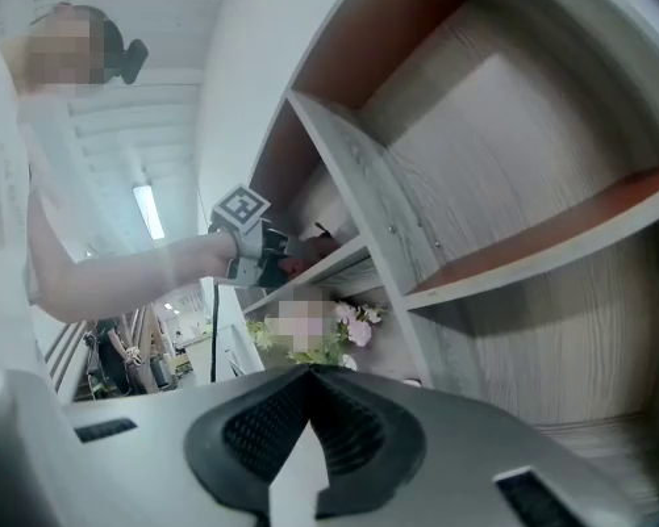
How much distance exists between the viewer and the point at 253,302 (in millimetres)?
678

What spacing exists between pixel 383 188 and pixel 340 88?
0.16 m

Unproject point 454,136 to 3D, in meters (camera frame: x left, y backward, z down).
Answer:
(-0.154, -0.198, -0.153)

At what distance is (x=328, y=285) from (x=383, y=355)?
0.18 meters

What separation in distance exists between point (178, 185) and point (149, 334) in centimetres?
265.3

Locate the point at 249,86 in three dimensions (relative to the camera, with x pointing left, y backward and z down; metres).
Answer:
(0.275, -0.541, -0.649)

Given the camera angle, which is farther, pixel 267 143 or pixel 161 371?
pixel 161 371

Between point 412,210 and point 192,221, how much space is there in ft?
11.54

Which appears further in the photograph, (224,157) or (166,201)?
(166,201)

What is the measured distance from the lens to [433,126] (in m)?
0.21

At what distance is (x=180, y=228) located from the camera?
278.0 centimetres

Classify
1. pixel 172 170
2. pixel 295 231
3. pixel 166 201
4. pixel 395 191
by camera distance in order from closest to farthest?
pixel 395 191 < pixel 295 231 < pixel 172 170 < pixel 166 201

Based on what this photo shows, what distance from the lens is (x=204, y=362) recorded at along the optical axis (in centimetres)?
123.6

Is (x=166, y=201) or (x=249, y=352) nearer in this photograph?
(x=249, y=352)

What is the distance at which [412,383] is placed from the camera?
31.9 centimetres

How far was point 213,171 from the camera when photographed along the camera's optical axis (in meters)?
1.11

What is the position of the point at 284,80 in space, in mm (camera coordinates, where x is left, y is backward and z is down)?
(106, -401, -480)

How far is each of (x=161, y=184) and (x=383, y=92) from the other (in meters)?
2.76

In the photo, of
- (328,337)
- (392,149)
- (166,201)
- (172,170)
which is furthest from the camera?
(166,201)

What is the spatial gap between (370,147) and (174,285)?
33.2 cm

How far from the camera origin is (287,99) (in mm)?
211

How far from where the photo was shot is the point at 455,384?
178 mm

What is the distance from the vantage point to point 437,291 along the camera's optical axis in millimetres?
141
